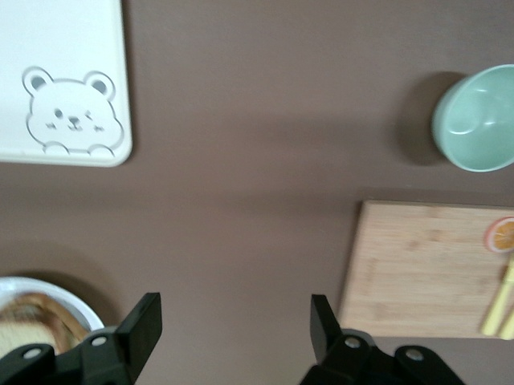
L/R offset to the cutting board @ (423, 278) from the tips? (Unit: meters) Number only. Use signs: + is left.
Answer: -0.267
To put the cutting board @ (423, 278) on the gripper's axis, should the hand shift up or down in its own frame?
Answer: down
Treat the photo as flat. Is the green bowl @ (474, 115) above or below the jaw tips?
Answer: above
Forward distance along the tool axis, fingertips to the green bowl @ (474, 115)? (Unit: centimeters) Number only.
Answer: 23.9
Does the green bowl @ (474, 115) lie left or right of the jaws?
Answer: right
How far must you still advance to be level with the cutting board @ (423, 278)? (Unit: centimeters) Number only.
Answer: 29.8
